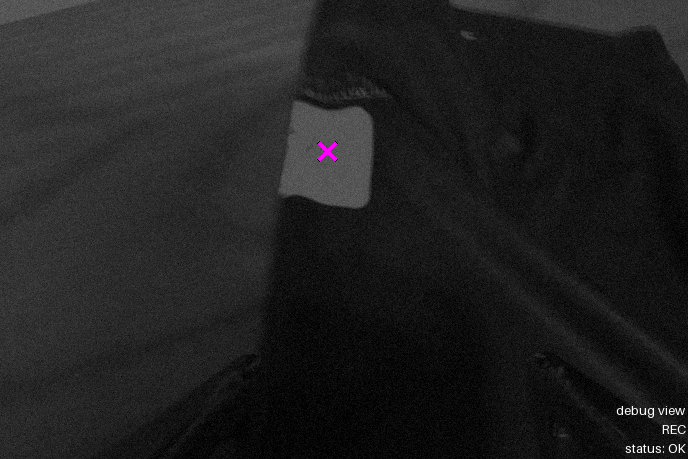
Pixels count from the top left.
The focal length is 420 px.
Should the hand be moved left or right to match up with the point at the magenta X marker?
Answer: left
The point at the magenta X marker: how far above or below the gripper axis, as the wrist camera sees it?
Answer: up: 0.035 m
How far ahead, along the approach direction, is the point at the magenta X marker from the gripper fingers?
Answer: roughly 0.062 m
